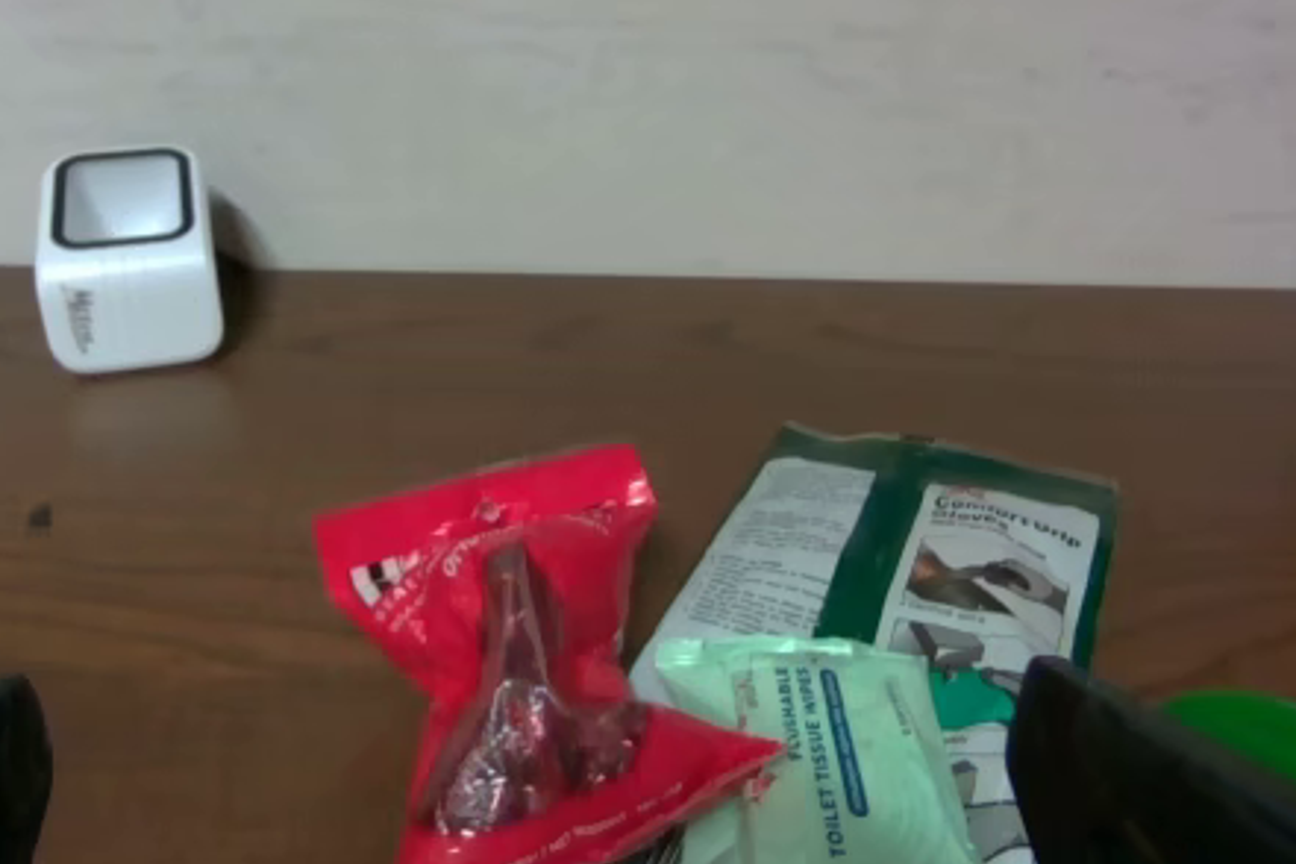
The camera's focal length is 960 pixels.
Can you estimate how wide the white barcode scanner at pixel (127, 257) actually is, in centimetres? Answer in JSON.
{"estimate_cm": 8.4}
